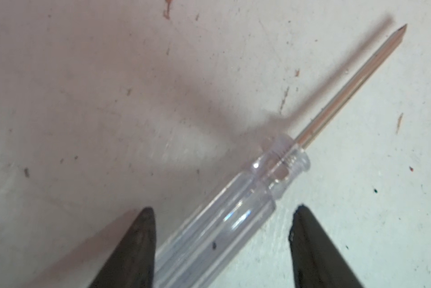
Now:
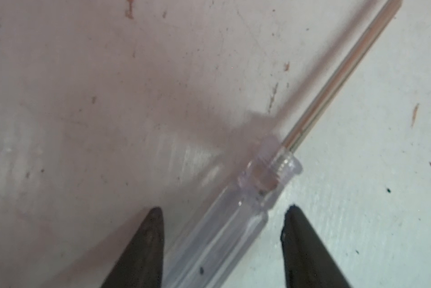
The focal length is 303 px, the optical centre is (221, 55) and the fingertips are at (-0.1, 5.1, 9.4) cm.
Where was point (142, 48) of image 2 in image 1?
[175, 47]
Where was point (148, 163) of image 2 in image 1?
[172, 155]
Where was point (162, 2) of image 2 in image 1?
[196, 5]
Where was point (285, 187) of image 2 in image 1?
[293, 181]
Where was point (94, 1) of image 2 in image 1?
[137, 0]
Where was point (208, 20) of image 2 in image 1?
[234, 25]
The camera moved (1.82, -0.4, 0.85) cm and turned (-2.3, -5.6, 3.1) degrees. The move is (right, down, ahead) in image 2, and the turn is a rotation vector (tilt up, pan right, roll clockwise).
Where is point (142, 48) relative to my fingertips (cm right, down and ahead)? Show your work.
Match in image 1: (175, 47)
Lens distortion: small
With the camera's turn undone = (175, 47) rotated by (2.3, 5.6, -3.1) degrees = (204, 37)
Parallax in x = 204 − 142 = 62 px
Pixels from centre = 204 − 221 = -17 px
Depth = (focal length × move right − pixels from centre × move ahead) ÷ parallax = (303 × 1.82 − (-17) × 0.85) ÷ 62 = (551.46 − (-14.45)) ÷ 62 = 565.91 ÷ 62 = 9.1 cm
Right of the camera = (x − centre x) × depth ÷ focal length = (142 − 221) × 9.1 ÷ 303 = -2.4 cm
Down from the camera = (y − centre y) × depth ÷ focal length = (48 − 55) × 9.1 ÷ 303 = -0.2 cm
From the fingertips = (right, down, depth) − fingertips = (-2.4, -0.2, 9.1) − (-0.1, 5.1, 9.4) = (-2.3, -5.3, -0.3) cm
Between the fingers? no
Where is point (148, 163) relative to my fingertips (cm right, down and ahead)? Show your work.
Match in image 1: (172, 155)
Lens distortion: small
With the camera's turn undone = (172, 155) rotated by (2.3, 5.6, -3.1) degrees = (207, 142)
Parallax in x = 207 − 148 = 59 px
Pixels from centre = 207 − 221 = -14 px
Depth = (focal length × move right − pixels from centre × move ahead) ÷ parallax = (303 × 1.82 − (-14) × 0.85) ÷ 59 = (551.46 − (-11.9)) ÷ 59 = 563.36 ÷ 59 = 9.5 cm
Right of the camera ≈ -2.3 cm
Down from the camera ≈ 3.2 cm
From the fingertips = (right, down, depth) − fingertips = (-2.3, 3.2, 9.5) − (-0.1, 5.1, 9.4) = (-2.2, -1.9, 0.1) cm
Between the fingers? maybe
